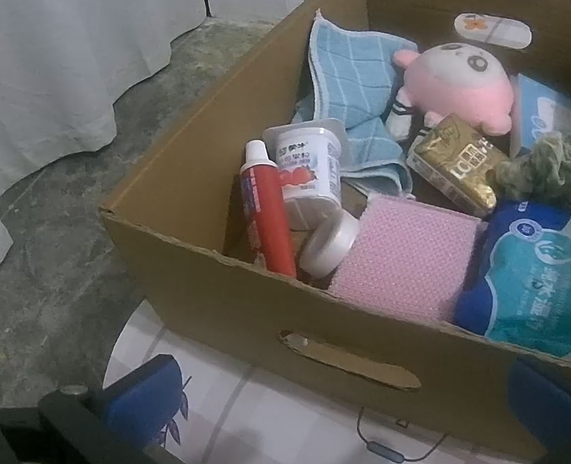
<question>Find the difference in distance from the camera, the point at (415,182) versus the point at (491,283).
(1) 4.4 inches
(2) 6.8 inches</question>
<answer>1</answer>
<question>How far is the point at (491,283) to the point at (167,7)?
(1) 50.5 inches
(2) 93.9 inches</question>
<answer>1</answer>
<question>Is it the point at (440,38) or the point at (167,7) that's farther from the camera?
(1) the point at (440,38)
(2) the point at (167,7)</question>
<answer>2</answer>
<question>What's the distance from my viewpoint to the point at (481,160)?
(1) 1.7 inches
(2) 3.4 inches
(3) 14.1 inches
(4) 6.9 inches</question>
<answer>3</answer>
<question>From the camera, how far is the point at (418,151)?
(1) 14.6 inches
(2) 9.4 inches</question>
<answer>1</answer>
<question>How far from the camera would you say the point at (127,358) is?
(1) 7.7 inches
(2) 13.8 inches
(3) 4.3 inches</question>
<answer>2</answer>
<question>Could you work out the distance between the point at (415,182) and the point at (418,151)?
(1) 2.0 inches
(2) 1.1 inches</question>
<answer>2</answer>
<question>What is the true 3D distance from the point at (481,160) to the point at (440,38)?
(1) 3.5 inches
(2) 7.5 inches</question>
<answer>2</answer>
